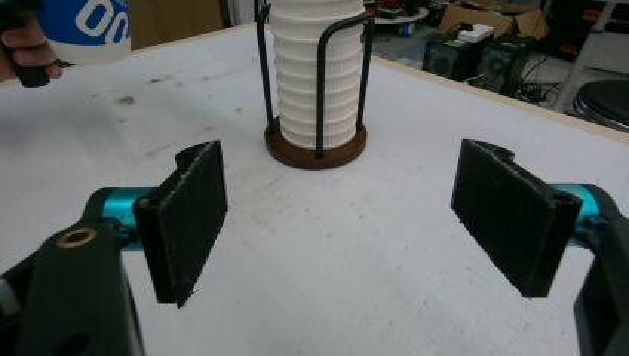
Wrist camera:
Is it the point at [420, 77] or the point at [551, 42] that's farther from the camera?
the point at [551, 42]
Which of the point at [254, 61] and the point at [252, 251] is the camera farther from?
the point at [254, 61]
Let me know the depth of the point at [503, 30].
2046 millimeters
